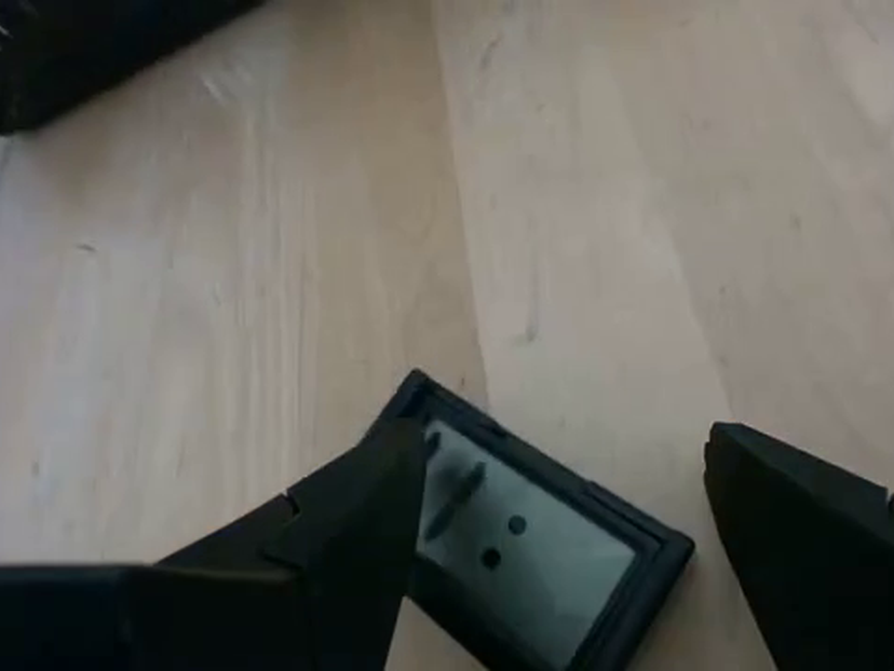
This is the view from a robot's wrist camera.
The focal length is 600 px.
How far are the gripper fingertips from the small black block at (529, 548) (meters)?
0.020 m.
